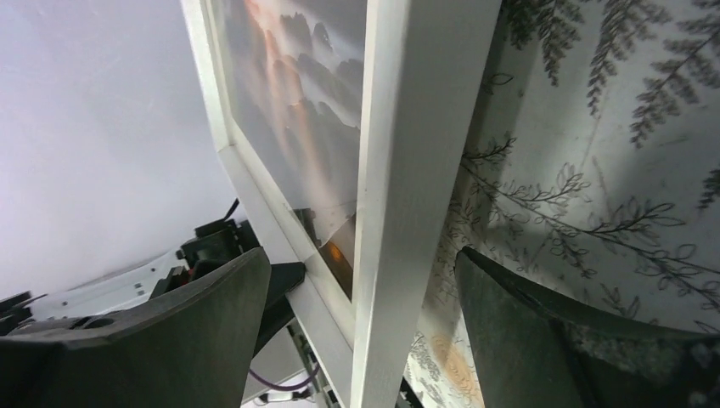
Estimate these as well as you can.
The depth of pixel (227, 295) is 10.5cm.
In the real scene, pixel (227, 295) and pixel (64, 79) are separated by 68.5cm, point to point.
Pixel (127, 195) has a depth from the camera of 74.3cm.
